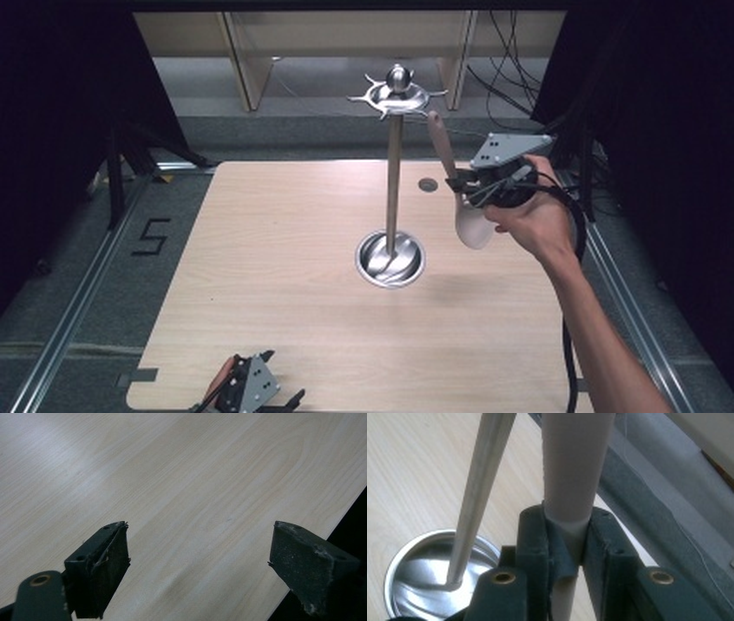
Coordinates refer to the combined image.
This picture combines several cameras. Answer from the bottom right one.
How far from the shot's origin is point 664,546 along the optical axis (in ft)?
4.983

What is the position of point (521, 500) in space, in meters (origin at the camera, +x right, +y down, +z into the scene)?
(-0.046, -0.026, 0.468)

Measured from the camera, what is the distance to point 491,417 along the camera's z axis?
0.535ft

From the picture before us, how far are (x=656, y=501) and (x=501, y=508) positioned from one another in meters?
1.418

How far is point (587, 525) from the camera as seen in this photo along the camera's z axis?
0.315 ft

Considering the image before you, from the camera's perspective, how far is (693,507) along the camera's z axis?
179.3cm

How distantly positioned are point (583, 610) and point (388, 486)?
12.26 inches

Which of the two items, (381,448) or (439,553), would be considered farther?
(381,448)

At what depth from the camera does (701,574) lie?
1.503m

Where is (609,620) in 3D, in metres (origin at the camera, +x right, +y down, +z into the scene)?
(0.016, 0.027, 0.081)

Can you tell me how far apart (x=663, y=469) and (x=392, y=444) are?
1.759 metres

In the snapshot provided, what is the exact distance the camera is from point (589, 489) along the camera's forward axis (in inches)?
3.27

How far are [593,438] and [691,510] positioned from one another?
1.891m

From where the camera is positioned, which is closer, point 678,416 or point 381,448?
point 381,448

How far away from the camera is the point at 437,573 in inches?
13.75

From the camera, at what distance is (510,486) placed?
0.475 m

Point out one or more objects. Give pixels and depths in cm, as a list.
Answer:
- spoon (578, 434): 6.9 cm
- pole (488, 448): 17.7 cm

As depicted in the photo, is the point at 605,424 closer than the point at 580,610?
Yes
